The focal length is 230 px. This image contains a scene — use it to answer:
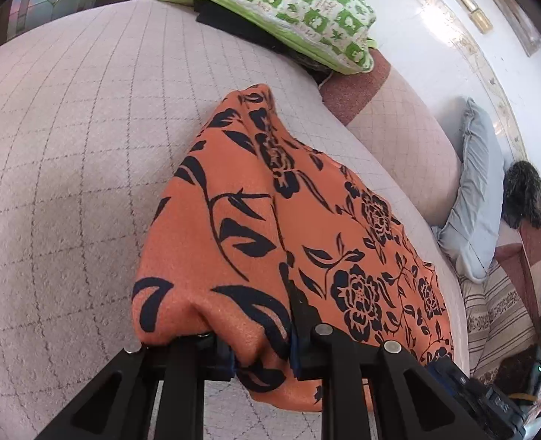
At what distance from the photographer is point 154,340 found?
6.4 cm

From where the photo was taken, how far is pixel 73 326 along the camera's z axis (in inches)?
2.79

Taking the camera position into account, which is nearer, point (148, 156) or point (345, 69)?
point (148, 156)

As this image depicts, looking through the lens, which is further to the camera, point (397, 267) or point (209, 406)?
point (397, 267)

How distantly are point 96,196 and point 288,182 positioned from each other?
0.146 m

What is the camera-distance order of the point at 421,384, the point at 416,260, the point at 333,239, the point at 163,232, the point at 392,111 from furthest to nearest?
the point at 392,111 > the point at 416,260 > the point at 333,239 > the point at 163,232 > the point at 421,384

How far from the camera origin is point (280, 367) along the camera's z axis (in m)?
0.075

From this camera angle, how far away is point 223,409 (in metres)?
0.093

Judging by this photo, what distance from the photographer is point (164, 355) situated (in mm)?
63

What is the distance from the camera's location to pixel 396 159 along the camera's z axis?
1.779 ft

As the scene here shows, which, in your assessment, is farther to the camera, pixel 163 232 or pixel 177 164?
pixel 177 164

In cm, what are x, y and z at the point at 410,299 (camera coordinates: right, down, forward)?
(17.6, 9.6, 23.5)

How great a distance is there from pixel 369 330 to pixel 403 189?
551 mm

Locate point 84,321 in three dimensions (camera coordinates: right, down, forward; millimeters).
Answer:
(-90, 49, 76)

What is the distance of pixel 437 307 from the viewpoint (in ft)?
0.906

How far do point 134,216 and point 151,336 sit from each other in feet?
0.268

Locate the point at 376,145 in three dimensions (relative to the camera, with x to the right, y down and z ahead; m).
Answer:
(0.279, -0.195, 0.533)

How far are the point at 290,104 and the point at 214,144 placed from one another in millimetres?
268

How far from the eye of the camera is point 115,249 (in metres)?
0.104

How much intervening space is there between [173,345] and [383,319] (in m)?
0.190

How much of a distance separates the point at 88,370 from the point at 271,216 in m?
0.123

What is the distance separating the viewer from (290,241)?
0.165 metres

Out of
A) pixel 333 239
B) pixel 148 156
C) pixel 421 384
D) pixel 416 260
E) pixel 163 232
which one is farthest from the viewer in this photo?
pixel 416 260
